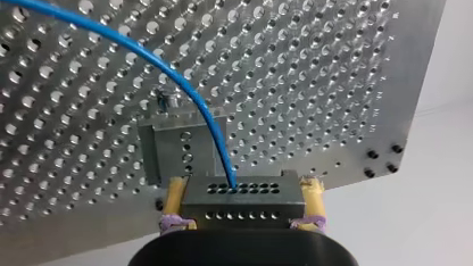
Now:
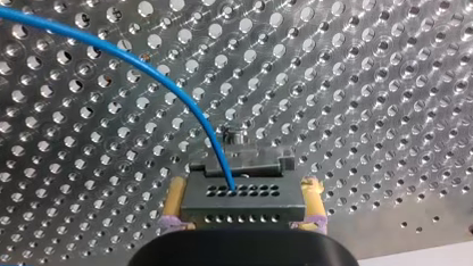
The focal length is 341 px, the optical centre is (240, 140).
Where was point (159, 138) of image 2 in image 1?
[92, 101]
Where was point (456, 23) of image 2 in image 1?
[353, 1]
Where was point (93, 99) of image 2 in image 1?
[23, 63]
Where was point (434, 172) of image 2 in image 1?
[336, 126]
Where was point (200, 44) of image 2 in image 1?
[132, 10]
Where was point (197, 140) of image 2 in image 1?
[132, 103]
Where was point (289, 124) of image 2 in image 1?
[217, 87]
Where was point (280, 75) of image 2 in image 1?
[209, 42]
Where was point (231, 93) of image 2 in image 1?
[163, 58]
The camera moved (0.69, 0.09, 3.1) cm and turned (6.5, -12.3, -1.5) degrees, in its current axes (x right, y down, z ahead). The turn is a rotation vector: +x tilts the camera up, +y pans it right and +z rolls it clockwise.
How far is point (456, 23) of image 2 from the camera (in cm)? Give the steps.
Same point in image 1: (353, 1)
Lens distortion: small
With the camera's turn undone = (353, 1) rotated by (-6.5, 12.3, 1.5) degrees = (439, 37)
Shift in x = 439 - 456 = -17 px
Pixels from centre = 439 - 240 = 199 px
Depth = (focal length * move right - pixels from centre * move ahead) / shift = (341 * 0.69 - 199 * 3.1) / (-17) = (235.29 - 616.9) / (-17) = -381.61 / (-17) = 22.4 cm
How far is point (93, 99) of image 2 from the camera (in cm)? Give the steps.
Same point in image 1: (23, 63)
Lens distortion: small
With the camera's turn undone = (23, 63) rotated by (-6.5, 12.3, 1.5) degrees = (119, 104)
Shift in x = 119 - 93 = 26 px
Pixels from centre = 119 - 240 = -121 px
Depth = (focal length * move right - pixels from centre * move ahead) / shift = (341 * 0.69 - (-121) * 3.1) / 26 = (235.29 - (-375.1)) / 26 = 610.39 / 26 = 23.5 cm
